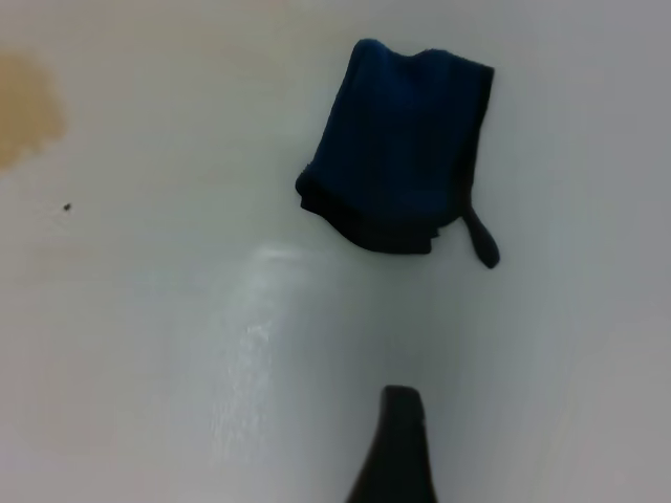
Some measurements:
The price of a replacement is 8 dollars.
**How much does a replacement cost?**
A replacement costs 8 dollars.

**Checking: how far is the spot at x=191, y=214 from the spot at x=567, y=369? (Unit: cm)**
Around 25.5 centimeters

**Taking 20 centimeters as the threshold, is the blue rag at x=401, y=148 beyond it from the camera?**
Yes

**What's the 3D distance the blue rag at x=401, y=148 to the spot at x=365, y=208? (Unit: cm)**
Around 4.5 centimeters

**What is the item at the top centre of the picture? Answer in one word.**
Cloth

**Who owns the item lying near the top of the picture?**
Can't tell from the photo.

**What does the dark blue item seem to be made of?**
It seems to be made of soft fabric.

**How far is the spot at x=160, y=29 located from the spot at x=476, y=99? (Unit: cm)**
Around 20.6 centimeters

